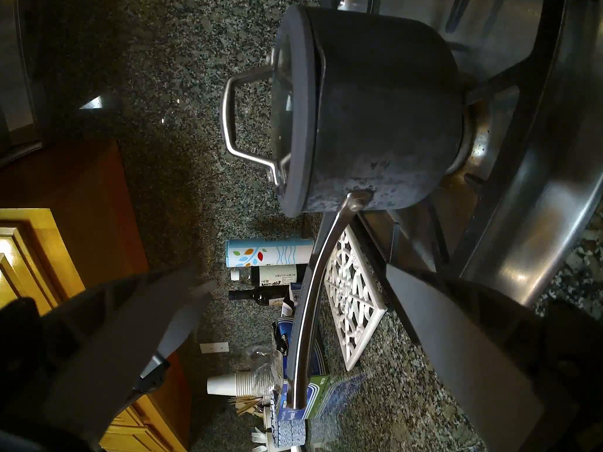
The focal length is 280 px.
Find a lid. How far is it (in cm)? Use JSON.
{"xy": [293, 59], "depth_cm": 15.3}
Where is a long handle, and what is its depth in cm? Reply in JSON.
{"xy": [301, 337], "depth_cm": 19.4}
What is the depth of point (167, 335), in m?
0.212
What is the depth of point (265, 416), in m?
1.087
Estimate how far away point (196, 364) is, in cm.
112.0
